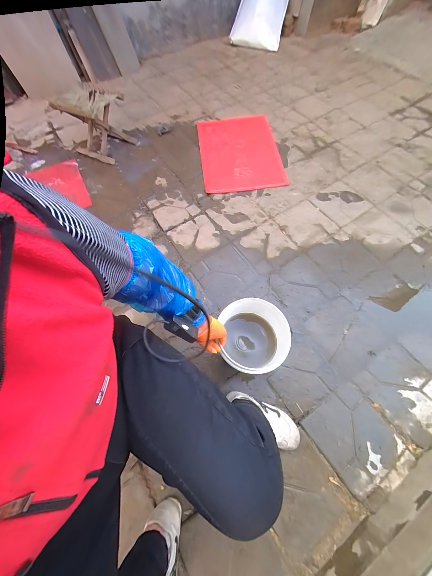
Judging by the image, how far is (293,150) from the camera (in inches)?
46.31

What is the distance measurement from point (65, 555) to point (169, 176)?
1.295m

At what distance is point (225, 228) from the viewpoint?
100.6 centimetres

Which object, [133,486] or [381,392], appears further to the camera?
[381,392]

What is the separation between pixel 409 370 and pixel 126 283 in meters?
0.943

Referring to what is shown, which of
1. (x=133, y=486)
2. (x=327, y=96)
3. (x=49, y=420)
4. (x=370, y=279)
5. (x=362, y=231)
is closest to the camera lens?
(x=49, y=420)

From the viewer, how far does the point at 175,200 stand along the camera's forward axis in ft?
3.532

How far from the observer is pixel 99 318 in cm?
19.8

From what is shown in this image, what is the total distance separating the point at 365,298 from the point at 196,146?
3.769ft

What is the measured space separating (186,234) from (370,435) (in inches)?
39.36

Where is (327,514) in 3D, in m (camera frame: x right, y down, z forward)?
(0.307, 0.623, 0.582)

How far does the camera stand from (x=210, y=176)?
1.177 m

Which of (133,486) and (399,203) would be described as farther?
(399,203)

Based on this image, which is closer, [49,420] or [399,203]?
[49,420]

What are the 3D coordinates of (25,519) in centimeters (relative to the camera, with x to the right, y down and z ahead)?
(-13.2, 16.0, 14.6)

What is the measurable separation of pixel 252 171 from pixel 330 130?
1.793 feet

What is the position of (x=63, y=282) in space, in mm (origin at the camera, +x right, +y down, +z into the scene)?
(-126, -5, 175)

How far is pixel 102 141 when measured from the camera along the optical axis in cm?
123.1

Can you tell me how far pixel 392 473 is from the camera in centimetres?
60.3

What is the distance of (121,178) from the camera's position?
1191mm

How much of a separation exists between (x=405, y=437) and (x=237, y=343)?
0.578 meters

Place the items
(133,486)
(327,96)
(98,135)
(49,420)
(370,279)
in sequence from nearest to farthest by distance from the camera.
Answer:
(49,420) < (133,486) < (370,279) < (98,135) < (327,96)

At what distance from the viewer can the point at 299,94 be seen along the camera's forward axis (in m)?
1.552
